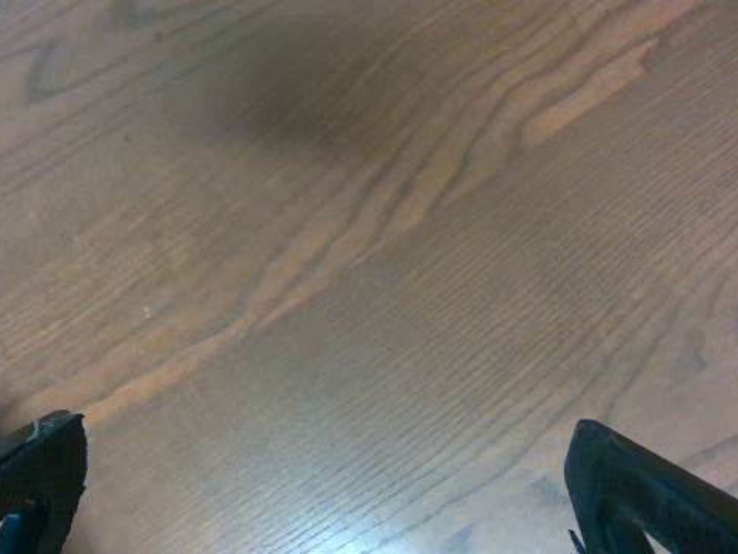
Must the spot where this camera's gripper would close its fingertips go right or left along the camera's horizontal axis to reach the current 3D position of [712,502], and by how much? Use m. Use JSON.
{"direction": "right", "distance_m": 0.053}

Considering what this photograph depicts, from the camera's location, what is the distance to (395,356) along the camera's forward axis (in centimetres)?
34.1

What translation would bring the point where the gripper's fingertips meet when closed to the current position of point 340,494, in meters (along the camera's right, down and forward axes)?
(-0.010, 0.109, 0.234)

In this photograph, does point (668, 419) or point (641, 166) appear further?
point (641, 166)

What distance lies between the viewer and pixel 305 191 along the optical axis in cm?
35.7

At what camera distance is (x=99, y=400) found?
0.34 m

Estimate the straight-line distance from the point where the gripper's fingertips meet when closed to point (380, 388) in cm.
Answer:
24.7

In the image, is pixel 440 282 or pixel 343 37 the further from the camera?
pixel 343 37

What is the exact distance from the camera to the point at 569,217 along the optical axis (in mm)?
353

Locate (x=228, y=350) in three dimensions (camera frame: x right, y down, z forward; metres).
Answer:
(-0.099, 0.051, 0.342)

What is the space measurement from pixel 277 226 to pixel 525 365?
19.3 cm

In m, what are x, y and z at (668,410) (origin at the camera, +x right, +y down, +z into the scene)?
(0.189, 0.085, 0.336)

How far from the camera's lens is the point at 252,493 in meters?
0.33

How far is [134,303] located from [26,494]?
0.967 ft

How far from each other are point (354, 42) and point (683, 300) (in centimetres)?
28.9

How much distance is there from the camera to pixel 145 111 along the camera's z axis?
0.37 metres

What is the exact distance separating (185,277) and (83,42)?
21.3 centimetres

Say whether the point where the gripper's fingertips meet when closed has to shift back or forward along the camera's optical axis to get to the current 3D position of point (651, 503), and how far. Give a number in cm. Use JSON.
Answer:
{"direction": "back", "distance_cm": 2.0}

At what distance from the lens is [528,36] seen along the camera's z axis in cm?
37.2

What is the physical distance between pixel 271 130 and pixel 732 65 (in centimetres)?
32.4

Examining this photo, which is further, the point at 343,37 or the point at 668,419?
the point at 343,37

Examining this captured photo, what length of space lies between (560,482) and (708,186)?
22.0 centimetres

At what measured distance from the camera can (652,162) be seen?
358mm

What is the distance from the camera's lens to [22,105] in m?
0.37

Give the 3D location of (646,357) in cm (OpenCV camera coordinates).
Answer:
(17.8, 5.2, 34.0)
